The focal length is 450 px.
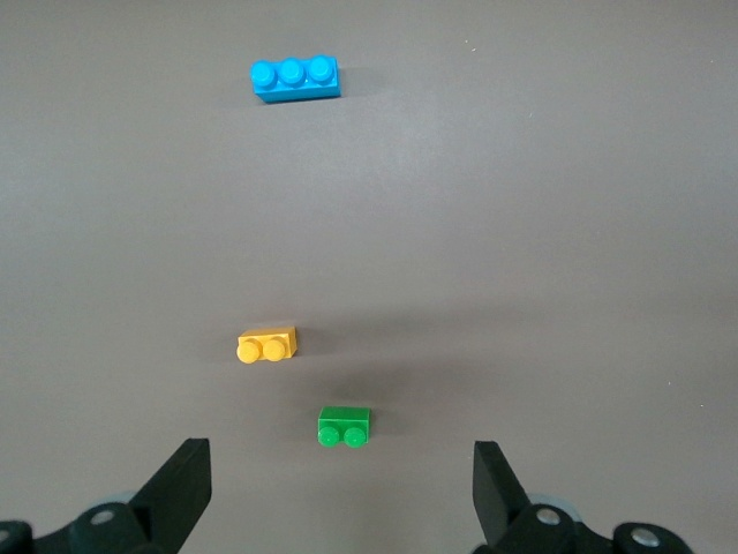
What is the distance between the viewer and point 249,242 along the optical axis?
0.561 meters

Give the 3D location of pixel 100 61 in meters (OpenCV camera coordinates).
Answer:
(-0.326, -0.264, 0.532)

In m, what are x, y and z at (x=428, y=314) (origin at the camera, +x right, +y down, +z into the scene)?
(0.071, 0.041, 0.568)

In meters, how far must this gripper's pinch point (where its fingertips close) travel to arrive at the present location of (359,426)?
0.403

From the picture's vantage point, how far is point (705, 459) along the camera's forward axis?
1.923 ft

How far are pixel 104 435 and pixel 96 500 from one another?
0.325 ft

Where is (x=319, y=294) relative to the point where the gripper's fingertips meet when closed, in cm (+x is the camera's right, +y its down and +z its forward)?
(-5.6, -4.6, 40.4)

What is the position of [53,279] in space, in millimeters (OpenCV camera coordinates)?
(-415, -3, 575)

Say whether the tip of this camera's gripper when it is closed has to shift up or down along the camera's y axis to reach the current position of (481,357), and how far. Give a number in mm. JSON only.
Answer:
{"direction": "down", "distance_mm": 34}

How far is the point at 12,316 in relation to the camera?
0.585 metres

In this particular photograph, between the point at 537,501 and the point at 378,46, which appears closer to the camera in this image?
the point at 378,46

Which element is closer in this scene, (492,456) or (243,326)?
(492,456)

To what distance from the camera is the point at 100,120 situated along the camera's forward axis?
1.780 ft

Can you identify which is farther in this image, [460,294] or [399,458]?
[399,458]

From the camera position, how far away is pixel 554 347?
0.570 metres

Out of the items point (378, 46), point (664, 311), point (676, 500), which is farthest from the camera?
point (676, 500)

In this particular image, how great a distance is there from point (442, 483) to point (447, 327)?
0.713 feet

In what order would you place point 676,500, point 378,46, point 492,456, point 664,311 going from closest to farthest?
point 492,456
point 378,46
point 664,311
point 676,500

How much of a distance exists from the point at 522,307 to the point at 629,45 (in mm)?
328

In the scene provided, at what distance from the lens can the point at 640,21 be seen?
1.665 ft

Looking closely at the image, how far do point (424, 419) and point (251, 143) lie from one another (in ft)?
1.357

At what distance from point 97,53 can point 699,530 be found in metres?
0.987

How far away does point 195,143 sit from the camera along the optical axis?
54.4 cm

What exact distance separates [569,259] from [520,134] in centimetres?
16.3

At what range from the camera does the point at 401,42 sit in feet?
1.704

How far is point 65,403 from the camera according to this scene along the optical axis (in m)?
0.602

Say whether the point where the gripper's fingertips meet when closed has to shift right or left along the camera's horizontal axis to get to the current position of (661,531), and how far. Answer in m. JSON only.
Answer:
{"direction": "right", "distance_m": 0.080}
